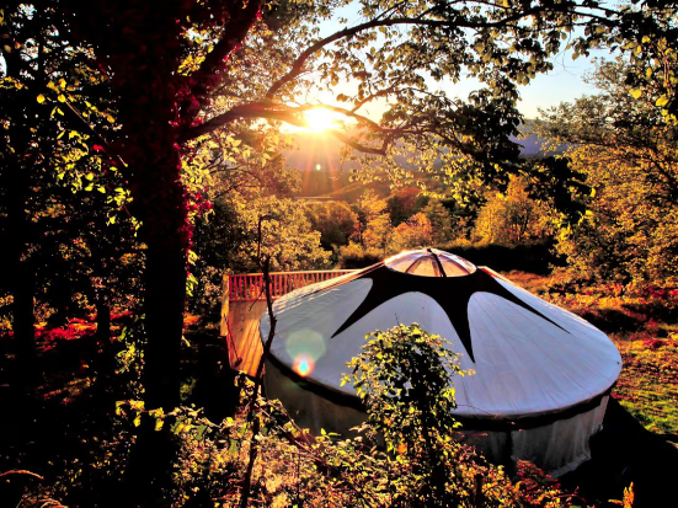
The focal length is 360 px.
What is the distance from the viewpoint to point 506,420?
4.86 m

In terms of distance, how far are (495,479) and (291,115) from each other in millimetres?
3331

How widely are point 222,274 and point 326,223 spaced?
33282mm

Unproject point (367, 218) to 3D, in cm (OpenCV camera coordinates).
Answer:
(317, -428, 4312)

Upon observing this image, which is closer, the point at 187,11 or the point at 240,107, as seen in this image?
the point at 187,11

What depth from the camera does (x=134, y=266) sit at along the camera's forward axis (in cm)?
622

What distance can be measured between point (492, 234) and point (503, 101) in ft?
108

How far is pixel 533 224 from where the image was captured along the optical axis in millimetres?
32118

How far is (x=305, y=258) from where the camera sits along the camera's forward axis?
18.2m

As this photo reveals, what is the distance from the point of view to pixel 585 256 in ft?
48.0

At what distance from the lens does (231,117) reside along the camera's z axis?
320cm

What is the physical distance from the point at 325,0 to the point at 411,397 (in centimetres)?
515

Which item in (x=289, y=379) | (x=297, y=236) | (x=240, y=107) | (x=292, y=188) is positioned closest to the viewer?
(x=240, y=107)

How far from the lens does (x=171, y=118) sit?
264cm

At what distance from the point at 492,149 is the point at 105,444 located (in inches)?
170

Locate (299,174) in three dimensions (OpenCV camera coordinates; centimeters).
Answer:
(-149, -291, 1291)

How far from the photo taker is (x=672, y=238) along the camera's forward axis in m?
10.3

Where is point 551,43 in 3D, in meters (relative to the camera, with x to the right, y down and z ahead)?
(2.10, -2.10, 3.76)

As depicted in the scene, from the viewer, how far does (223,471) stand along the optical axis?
7.98 ft

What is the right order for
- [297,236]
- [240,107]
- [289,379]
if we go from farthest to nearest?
[297,236], [289,379], [240,107]

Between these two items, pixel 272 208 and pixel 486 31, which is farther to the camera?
pixel 272 208

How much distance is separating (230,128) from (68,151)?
4094 millimetres

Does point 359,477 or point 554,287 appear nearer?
point 359,477
